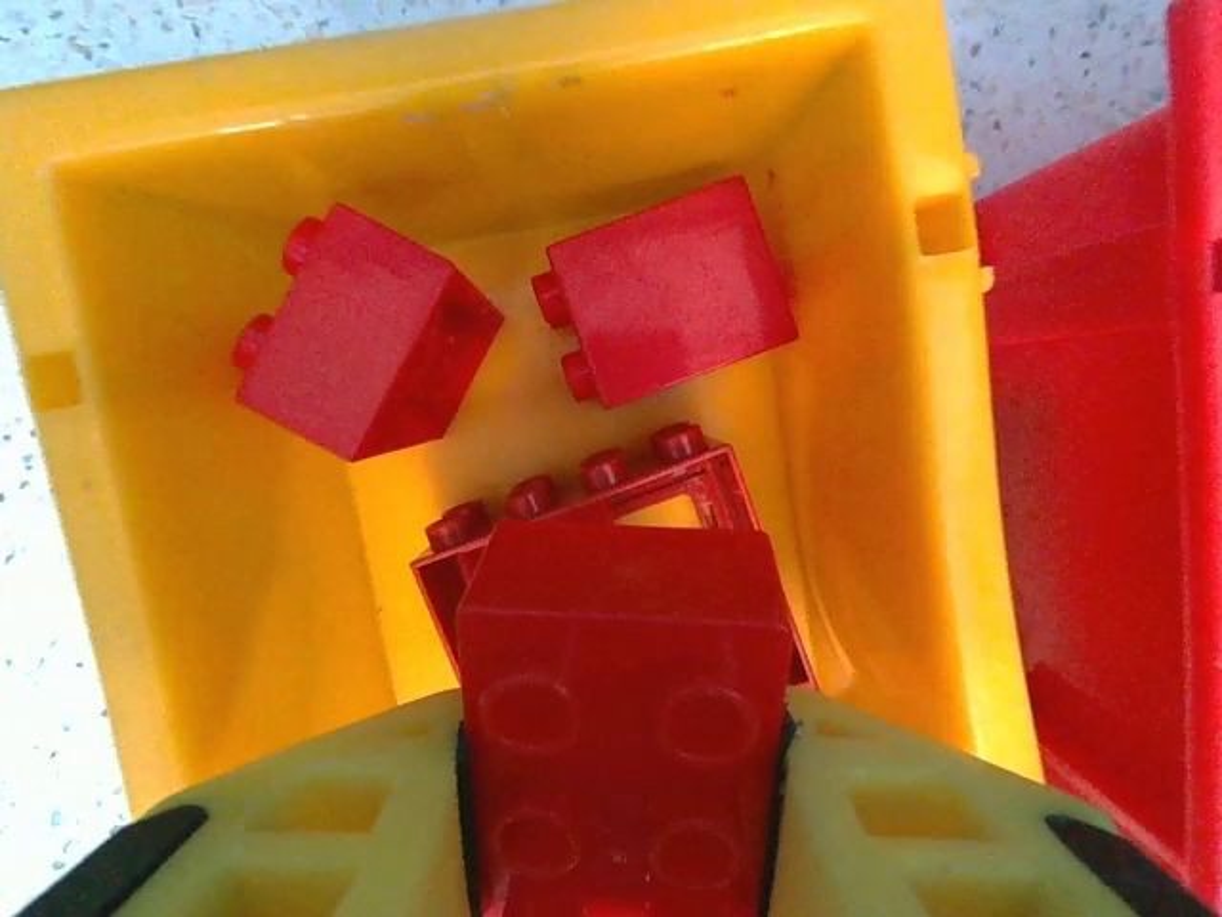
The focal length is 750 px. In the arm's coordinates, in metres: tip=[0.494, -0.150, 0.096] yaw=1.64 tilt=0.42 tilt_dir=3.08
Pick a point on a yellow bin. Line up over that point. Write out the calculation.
Yellow bin: at (191, 574)
Where the gripper would land: (620, 730)
Error right in the image ≈ -0.059 m
Error up in the image ≈ 0.017 m
Image right, in the arm's axes = (cos(yaw), sin(yaw)) = (cos(1.64), sin(1.64)) = (-0.069, 0.998)
Image up, in the arm's axes = (-sin(yaw), cos(yaw)) = (-0.998, -0.069)
Move = error right × image right + error up × image up = -0.059 × (-0.069, 0.998) + 0.017 × (-0.998, -0.069) = (-0.013, -0.060) m
Goal = tip + move = (0.494, -0.150) + (-0.013, -0.060) = (0.481, -0.210) m
Length of the move = √((-0.013)² + (-0.060)²) = 0.061 m
Lined up before moving (within 0.02 m)? 0.061 ≥ 0.02, so no
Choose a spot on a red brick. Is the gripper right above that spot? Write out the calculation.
Red brick: at (621, 705)
Where the gripper would land: (620, 730)
Error right in the image ≈ -0.001 m
Error up in the image ≈ 0.012 m
Image right, in the arm's axes = (cos(yaw), sin(yaw)) = (cos(1.64), sin(1.64)) = (-0.069, 0.998)
Image up, in the arm's axes = (-sin(yaw), cos(yaw)) = (-0.998, -0.069)
Move = error right × image right + error up × image up = -0.001 × (-0.069, 0.998) + 0.012 × (-0.998, -0.069) = (-0.012, -0.002) m
Goal = tip + move = (0.494, -0.150) + (-0.012, -0.002) = (0.482, -0.152) m
Length of the move = √((-0.012)² + (-0.002)²) = 0.012 m
Lined up (within 0.02 m)? 0.012 < 0.02, so yes
